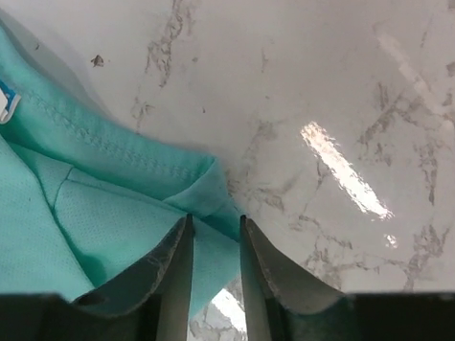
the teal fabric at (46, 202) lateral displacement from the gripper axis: Left by 7 cm.
